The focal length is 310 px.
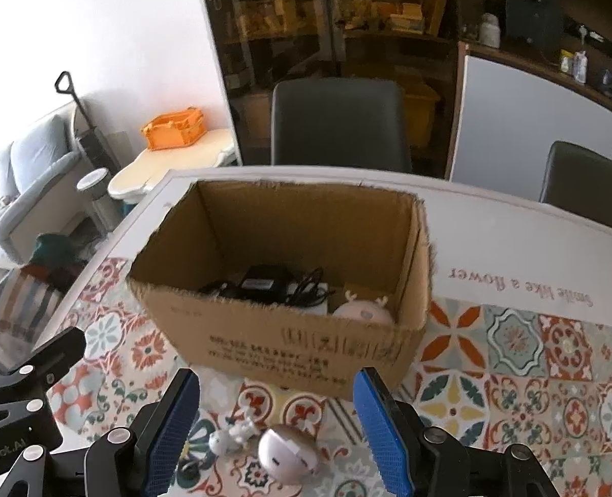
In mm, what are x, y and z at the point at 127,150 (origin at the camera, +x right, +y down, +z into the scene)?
(-1148, -695, 1762)

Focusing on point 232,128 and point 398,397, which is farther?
point 232,128

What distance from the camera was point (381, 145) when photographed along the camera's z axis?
0.849 meters

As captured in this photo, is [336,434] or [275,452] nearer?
[275,452]

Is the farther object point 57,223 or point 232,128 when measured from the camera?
point 57,223

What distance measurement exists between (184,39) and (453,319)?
165.1 cm

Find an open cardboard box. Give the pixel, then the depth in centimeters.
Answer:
[286,345], 22.7 centimeters

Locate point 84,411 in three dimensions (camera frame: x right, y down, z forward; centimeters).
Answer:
(-27.5, 19.5, 27.8)

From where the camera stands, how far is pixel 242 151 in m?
1.287

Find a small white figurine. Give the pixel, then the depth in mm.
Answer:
(231, 435), 248 mm

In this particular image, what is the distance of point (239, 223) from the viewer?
35.4 centimetres

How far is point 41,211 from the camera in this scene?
4.454ft

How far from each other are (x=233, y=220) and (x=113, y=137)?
1938mm

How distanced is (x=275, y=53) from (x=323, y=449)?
1.237 m

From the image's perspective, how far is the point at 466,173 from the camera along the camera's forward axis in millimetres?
982

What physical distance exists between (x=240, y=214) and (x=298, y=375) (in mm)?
185

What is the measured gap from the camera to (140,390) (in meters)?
0.304

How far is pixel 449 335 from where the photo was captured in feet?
1.104

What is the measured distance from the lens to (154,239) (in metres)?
0.263
